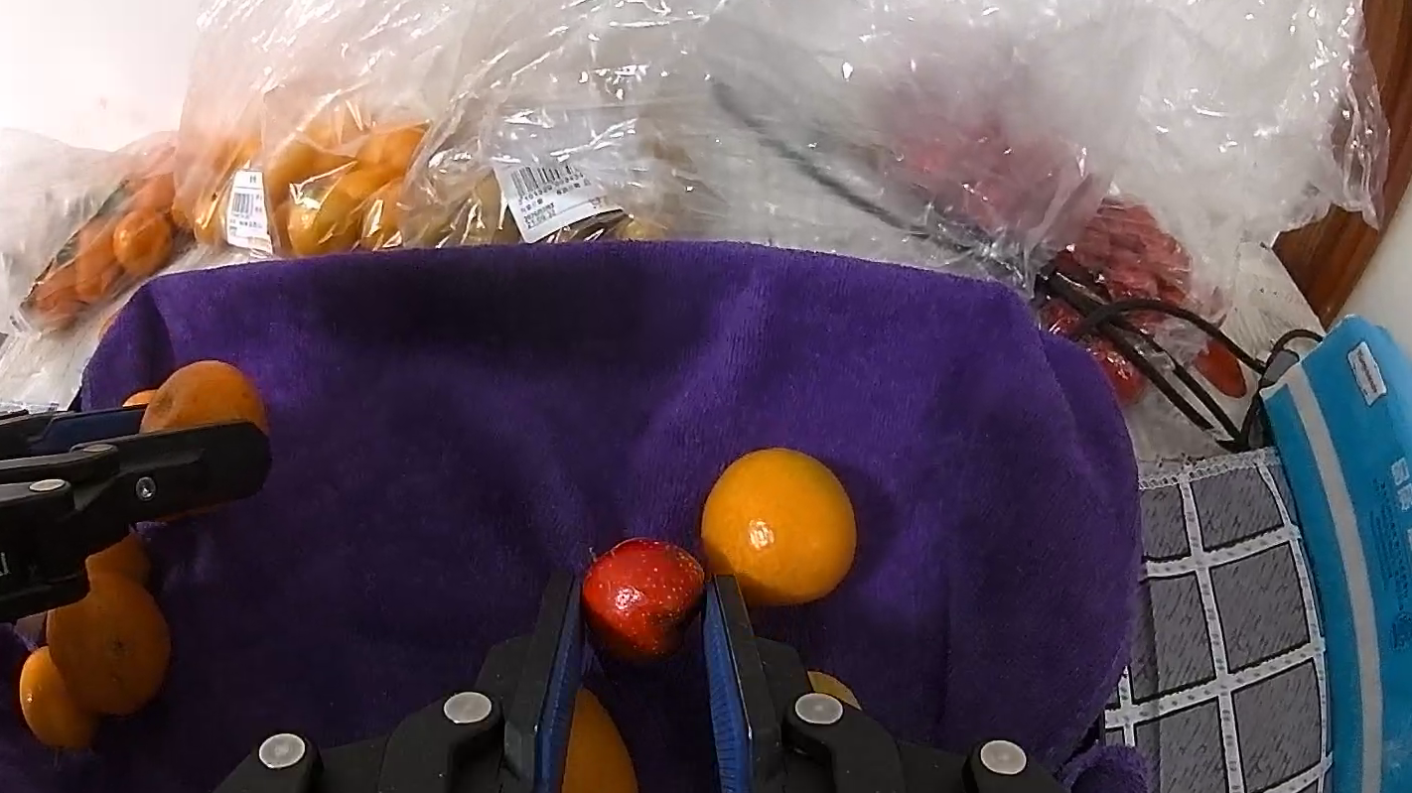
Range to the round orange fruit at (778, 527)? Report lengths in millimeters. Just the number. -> 120
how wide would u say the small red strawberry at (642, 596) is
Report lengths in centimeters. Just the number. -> 2.1
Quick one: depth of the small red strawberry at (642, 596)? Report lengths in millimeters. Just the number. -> 107
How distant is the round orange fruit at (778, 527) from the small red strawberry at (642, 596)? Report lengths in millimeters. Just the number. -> 32
